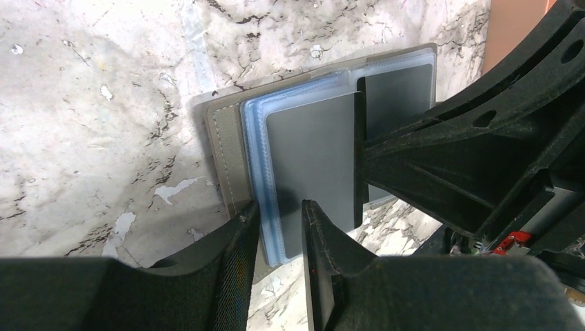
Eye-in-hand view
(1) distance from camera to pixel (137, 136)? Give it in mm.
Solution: Estimated at 111 millimetres.
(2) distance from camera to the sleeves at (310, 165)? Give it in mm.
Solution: Estimated at 157 millimetres.
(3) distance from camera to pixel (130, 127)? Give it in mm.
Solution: Estimated at 109 millimetres.
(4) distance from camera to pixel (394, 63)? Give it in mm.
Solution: Estimated at 174 millimetres.
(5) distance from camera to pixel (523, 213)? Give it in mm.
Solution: Estimated at 124 millimetres.
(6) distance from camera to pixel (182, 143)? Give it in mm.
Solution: Estimated at 123 millimetres.
